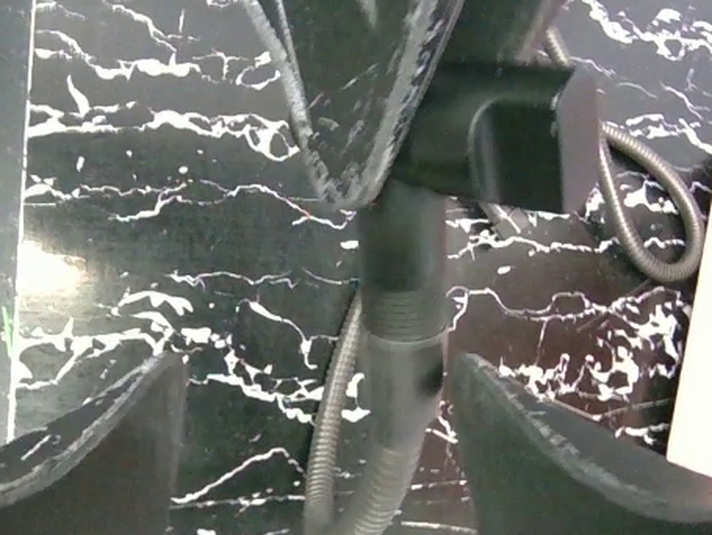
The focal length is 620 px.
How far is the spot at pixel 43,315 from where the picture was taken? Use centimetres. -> 29.1 cm.
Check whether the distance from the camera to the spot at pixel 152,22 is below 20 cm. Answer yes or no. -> No.
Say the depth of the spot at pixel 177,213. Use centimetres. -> 33.2 cm.
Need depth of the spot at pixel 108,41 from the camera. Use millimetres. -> 343 mm.
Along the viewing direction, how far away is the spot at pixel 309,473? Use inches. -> 12.7 in.
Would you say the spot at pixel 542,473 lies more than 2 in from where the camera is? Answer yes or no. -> Yes.
